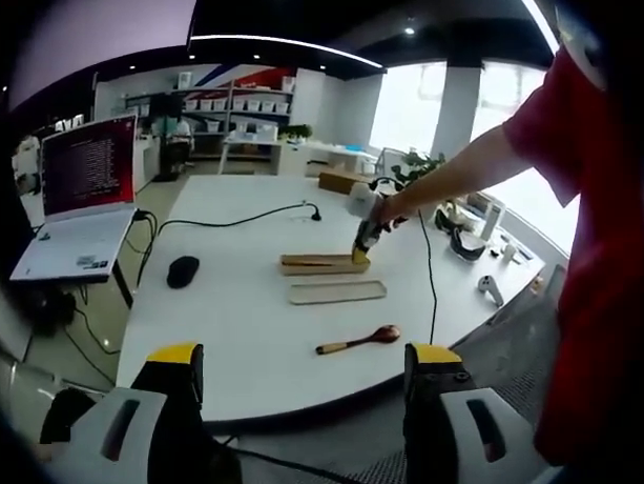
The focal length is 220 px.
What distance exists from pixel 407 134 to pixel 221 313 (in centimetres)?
407.1

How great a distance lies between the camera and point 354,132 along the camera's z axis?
16.403 ft

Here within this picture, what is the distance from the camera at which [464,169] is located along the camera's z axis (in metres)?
0.32

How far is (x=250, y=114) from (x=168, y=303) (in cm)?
579.7

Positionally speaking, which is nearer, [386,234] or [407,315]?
[407,315]

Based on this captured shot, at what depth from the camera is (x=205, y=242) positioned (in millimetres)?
560

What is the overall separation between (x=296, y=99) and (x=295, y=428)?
20.679 feet

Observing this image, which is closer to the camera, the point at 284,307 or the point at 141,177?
the point at 284,307

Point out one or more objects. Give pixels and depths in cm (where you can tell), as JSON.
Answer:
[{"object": "black mouse", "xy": [181, 270], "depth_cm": 41.4}, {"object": "red sleeve", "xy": [557, 136]}, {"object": "open laptop", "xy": [81, 200]}, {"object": "brown box", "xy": [341, 183], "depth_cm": 116.0}, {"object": "spoon", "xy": [359, 340], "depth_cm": 38.4}]

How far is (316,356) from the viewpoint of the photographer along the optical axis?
344 millimetres

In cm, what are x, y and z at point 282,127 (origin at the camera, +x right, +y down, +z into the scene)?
(-65.1, -191.1, 333.2)

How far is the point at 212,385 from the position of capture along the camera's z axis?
25.2 centimetres

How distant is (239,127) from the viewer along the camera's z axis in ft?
15.73

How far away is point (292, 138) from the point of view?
328.8 centimetres

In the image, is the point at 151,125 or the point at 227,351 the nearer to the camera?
the point at 227,351

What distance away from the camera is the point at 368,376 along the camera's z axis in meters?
0.32

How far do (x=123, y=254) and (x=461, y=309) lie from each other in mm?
2571

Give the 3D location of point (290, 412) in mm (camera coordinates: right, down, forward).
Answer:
(-42, 247, 249)
